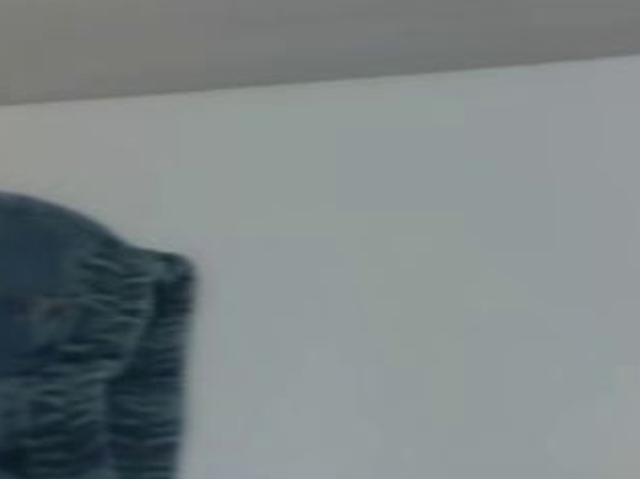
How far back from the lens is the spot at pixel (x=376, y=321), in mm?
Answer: Roughly 620 mm.
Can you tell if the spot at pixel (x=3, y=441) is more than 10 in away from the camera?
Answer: Yes.
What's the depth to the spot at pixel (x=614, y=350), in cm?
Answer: Roughly 59.8 cm.
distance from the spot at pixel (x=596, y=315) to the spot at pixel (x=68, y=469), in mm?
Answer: Roughly 267 mm.
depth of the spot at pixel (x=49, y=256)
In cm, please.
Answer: Roughly 66.0 cm.
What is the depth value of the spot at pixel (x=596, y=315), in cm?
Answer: Roughly 61.4 cm.
